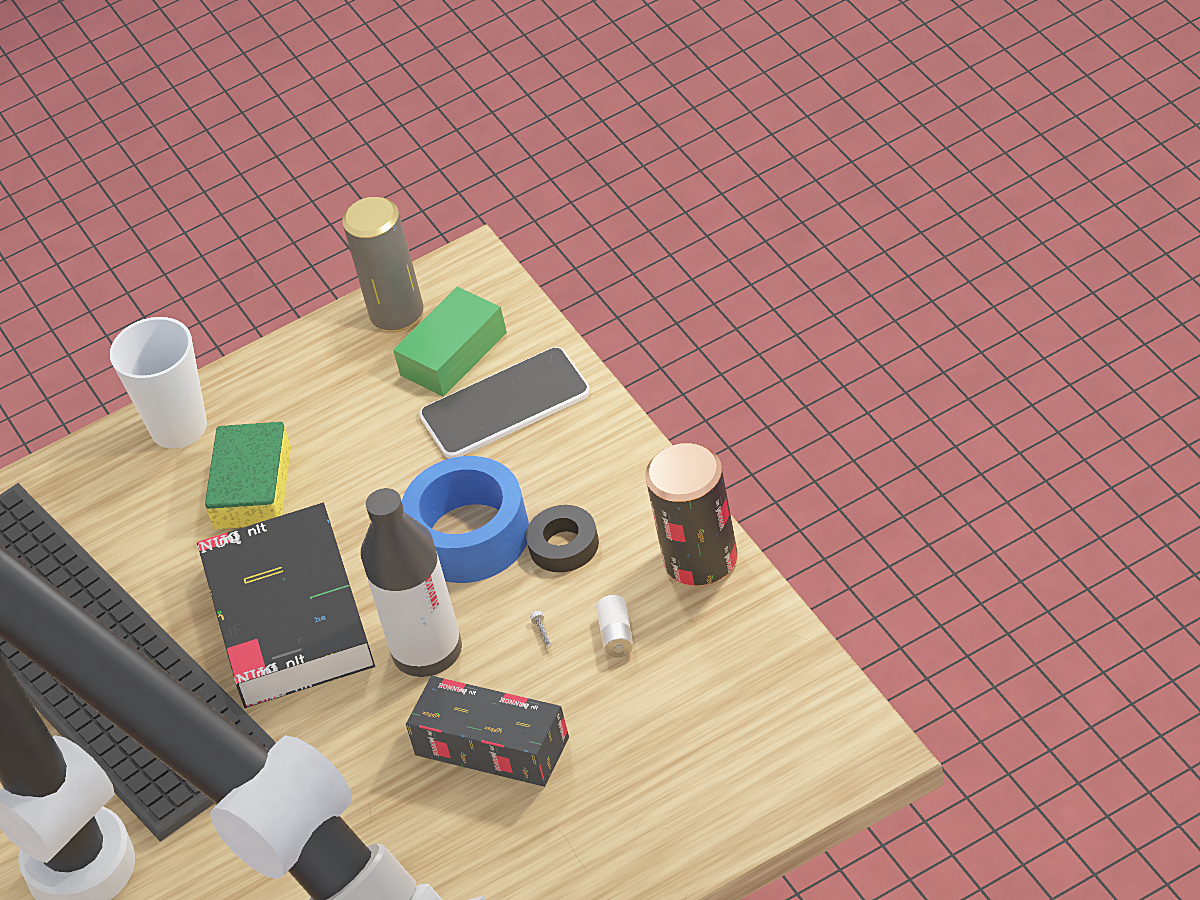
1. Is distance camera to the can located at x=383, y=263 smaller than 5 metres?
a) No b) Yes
b
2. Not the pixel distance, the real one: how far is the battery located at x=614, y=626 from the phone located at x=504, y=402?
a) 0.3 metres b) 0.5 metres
a
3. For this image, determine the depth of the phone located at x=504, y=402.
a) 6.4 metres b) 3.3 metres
b
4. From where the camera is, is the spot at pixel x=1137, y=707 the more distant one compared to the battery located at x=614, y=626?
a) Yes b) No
a
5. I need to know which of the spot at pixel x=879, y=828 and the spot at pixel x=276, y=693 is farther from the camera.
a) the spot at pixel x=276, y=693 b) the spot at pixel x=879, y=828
b
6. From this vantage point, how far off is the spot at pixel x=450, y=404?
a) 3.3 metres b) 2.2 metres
a
